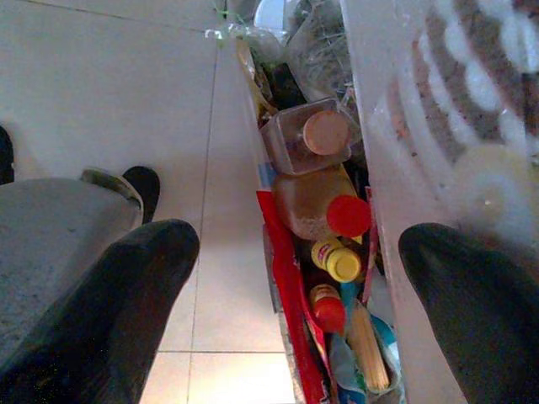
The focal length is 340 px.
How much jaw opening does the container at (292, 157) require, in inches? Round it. 2 inches.
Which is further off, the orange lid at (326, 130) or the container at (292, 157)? The container.
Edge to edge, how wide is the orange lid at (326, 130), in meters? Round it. 0.04 meters.
